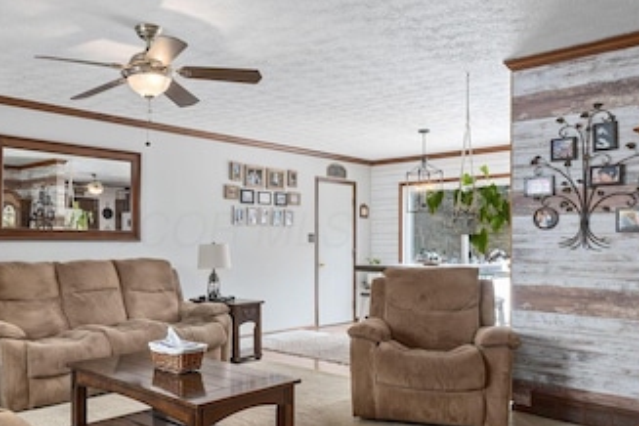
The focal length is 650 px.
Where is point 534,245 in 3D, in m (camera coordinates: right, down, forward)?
(1.40, 0.22, 4.61)

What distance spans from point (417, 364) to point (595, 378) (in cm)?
116

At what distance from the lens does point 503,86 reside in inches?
206

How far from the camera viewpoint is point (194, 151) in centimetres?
678

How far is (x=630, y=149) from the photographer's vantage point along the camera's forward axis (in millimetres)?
4258

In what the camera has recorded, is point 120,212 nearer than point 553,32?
No

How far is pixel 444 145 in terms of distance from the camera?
8030 millimetres

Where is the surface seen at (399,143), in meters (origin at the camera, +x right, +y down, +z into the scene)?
(0.89, -0.80, 7.78)

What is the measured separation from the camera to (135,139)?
20.3 ft

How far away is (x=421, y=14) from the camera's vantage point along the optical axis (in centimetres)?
355

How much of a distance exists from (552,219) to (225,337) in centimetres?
274

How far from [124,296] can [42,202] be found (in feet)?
3.56

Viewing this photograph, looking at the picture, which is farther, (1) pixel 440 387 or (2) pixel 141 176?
(2) pixel 141 176

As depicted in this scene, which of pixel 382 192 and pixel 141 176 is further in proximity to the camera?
pixel 382 192

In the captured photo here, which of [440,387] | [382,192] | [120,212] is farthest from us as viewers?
[382,192]

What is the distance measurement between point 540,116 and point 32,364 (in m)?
3.79

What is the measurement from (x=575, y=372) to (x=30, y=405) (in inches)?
140

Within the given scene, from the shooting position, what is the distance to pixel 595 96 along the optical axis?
4.39m

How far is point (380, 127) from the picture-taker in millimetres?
6778

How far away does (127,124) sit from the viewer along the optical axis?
239 inches

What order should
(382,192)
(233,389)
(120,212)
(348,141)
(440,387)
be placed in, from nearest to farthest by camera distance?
(233,389), (440,387), (120,212), (348,141), (382,192)

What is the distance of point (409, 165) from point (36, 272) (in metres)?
5.41

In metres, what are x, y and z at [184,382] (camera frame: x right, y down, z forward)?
(-0.68, 0.85, 3.18)
